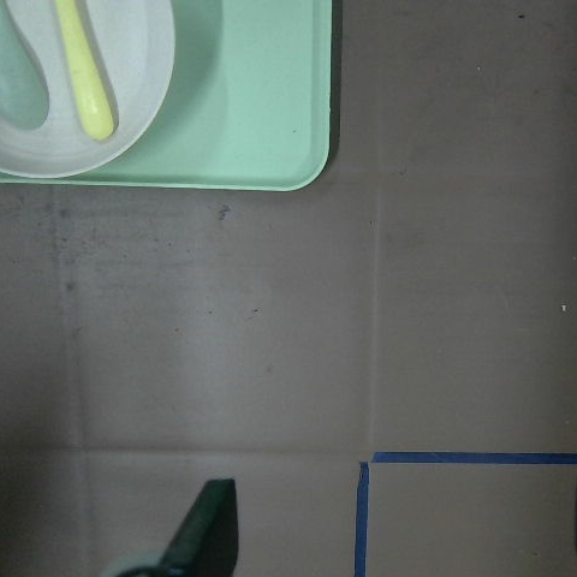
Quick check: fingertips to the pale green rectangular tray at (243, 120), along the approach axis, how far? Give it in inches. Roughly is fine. 11 inches.
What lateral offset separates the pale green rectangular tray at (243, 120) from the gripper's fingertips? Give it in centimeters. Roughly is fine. Left 10 centimeters.
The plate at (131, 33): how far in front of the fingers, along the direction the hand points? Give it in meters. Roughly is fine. 0.27 meters.
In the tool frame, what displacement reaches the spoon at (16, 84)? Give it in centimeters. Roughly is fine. Left 27 centimeters, up 18 centimeters, forward 27 centimeters.
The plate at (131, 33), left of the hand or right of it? Left.
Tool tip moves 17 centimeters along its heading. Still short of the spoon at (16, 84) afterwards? Yes.
